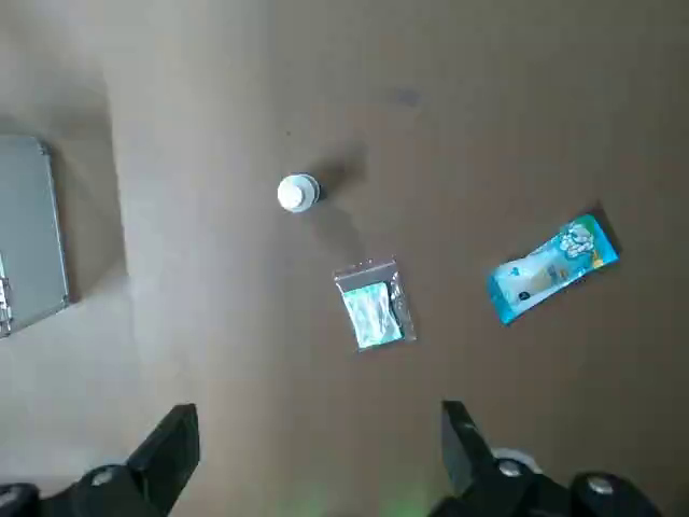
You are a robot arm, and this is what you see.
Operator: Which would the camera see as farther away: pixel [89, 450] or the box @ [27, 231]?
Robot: That's pixel [89, 450].
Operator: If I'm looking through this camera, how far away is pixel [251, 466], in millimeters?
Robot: I'd estimate 677 millimeters.
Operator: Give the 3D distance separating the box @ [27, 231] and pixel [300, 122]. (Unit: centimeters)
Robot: My estimate is 39 centimeters.
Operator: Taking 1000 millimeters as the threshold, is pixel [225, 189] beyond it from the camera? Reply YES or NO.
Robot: NO
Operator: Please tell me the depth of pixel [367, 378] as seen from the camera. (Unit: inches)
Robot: I'd estimate 25 inches.
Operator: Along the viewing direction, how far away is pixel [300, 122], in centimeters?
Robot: Pixel [300, 122] sits about 55 centimeters away.
